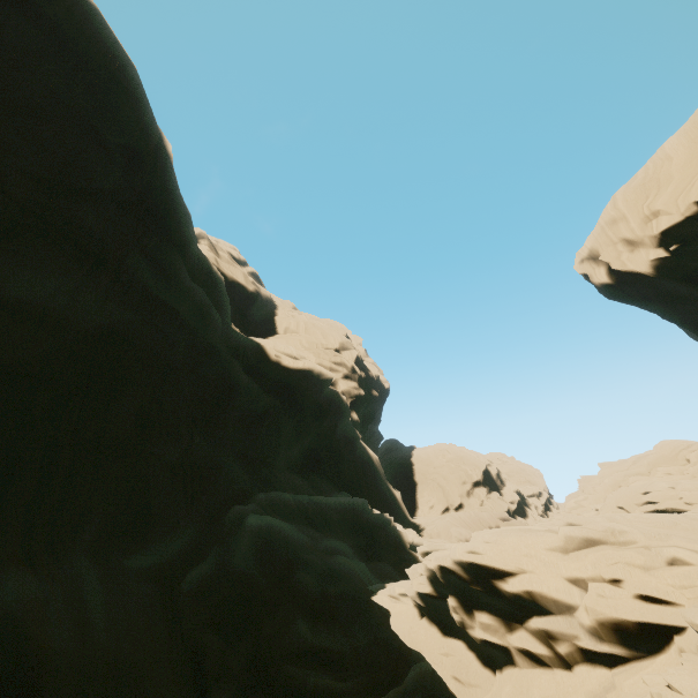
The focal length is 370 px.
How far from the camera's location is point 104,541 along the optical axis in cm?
1379

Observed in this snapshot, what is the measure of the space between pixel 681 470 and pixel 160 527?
25674 millimetres

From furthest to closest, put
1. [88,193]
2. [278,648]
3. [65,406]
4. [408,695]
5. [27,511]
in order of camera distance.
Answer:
[408,695], [88,193], [65,406], [278,648], [27,511]

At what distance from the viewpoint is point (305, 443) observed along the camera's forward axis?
33.6 metres

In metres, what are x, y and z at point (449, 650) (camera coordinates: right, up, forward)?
(2.62, -7.93, 9.56)

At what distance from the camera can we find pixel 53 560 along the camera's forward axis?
450 inches

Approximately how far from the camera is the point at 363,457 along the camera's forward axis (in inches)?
1558

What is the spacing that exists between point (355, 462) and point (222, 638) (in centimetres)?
2479

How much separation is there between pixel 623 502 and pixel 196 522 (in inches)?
750

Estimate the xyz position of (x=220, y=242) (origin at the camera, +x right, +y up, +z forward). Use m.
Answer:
(-19.85, 16.25, 57.12)

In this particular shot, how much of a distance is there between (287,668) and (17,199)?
2017 centimetres

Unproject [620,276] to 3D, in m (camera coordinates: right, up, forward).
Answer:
(17.76, 4.73, 24.41)

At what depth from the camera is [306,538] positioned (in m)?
17.2

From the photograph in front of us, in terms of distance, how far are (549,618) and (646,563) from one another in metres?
2.09

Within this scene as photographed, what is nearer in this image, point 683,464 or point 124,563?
point 124,563

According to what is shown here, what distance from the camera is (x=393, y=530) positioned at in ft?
82.4

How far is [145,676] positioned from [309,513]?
10.2m

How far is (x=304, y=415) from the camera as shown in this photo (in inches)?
1264

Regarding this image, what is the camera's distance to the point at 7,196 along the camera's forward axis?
1275cm

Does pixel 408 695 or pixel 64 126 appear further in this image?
pixel 408 695

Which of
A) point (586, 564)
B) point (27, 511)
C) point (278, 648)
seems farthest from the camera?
point (278, 648)

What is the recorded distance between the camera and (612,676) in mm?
6351

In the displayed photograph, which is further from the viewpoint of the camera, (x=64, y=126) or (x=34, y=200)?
(x=64, y=126)
